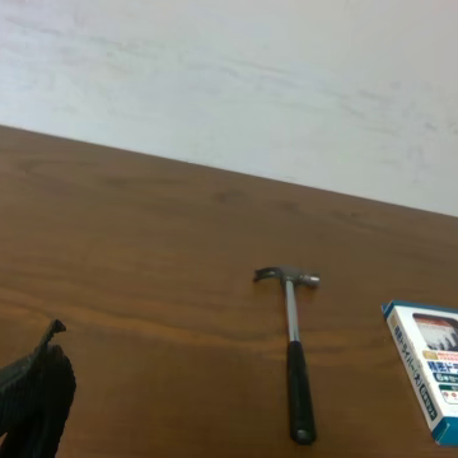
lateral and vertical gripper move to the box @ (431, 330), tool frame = Right 14.7 cm; down 16.5 cm
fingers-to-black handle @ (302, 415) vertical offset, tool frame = Down 16.1 cm
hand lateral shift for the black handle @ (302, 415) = Right 2.4 cm
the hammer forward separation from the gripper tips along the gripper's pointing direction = 28.4 cm
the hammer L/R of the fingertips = Right
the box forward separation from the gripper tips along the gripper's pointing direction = 22.6 cm
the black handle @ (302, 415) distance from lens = 27.9 cm
